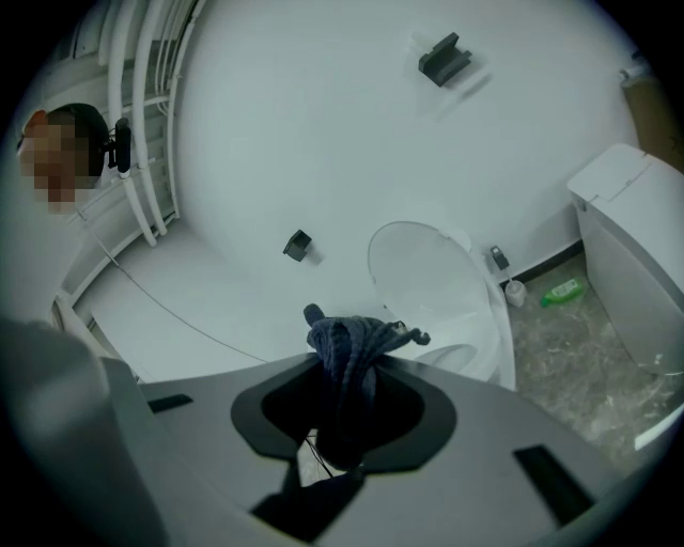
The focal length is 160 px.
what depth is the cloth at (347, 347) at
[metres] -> 0.090 m
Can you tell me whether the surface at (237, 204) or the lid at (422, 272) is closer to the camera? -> the lid at (422, 272)
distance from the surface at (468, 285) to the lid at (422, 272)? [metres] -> 0.149 m
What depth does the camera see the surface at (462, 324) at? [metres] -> 0.463 m
